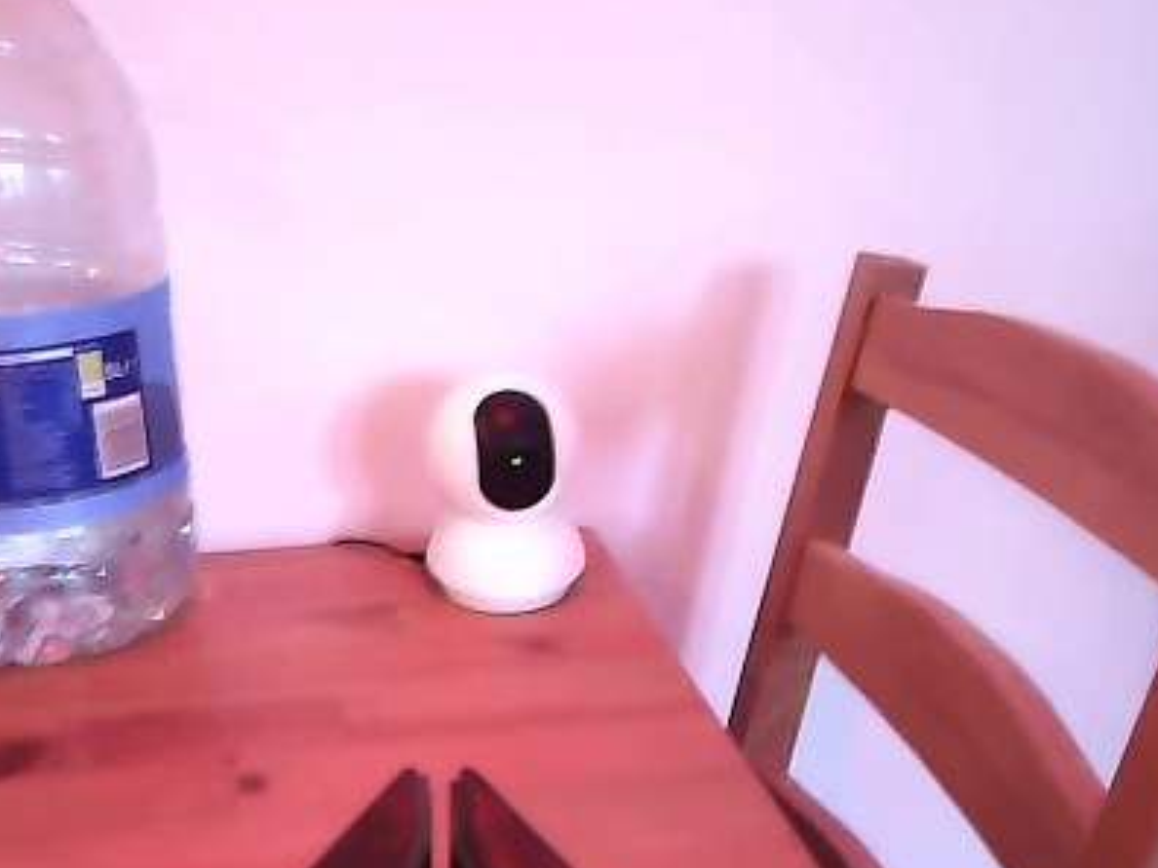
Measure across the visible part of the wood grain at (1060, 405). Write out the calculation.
Physical size ≈ 6.3 cm
Edge pixels: (1013, 478), (1097, 348)
Apparent size = sqrt((1097 - 1013)^2 + (478 - 348)^2) = 155 px
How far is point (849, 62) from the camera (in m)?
0.71
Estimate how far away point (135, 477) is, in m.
0.64
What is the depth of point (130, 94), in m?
0.62
